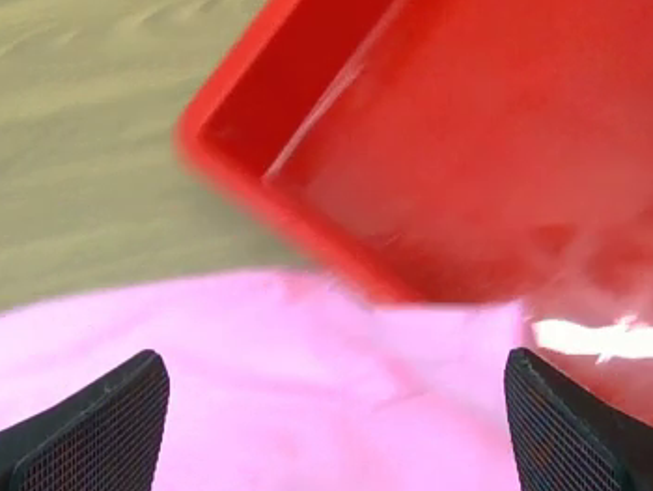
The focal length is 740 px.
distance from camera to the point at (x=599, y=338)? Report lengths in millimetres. 352 millimetres
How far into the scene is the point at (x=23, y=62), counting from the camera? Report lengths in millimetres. 459 millimetres
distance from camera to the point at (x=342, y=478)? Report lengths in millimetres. 368 millimetres
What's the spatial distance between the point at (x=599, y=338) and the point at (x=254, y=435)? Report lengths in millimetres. 182 millimetres
